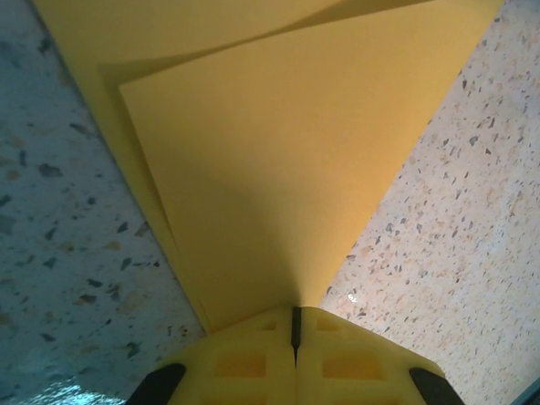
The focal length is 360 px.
In your own frame, how far and which ways do you need to move to touch the orange-yellow paper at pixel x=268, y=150 in mm? Positive means left and up and forward.
Answer: 6, 48, 1
